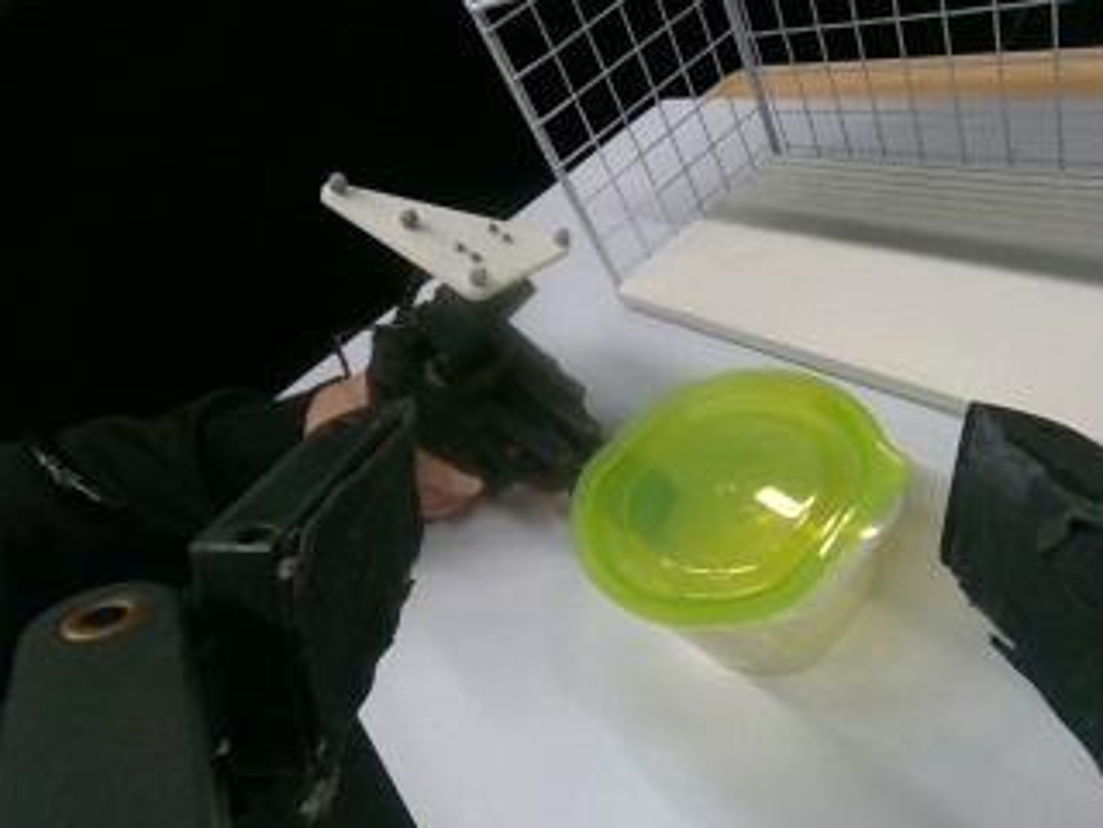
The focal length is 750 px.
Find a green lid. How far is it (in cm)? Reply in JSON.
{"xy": [739, 484], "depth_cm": 24.6}
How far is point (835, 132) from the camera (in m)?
0.521
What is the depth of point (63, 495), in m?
0.366
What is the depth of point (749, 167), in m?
0.538
